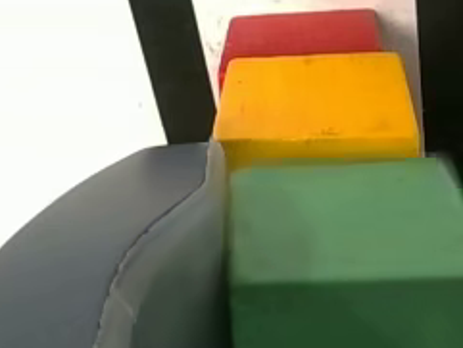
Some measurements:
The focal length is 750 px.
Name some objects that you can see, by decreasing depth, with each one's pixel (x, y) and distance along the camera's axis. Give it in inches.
- red cube: [339, 31], 7.8 in
- yellow cube: [329, 106], 6.0 in

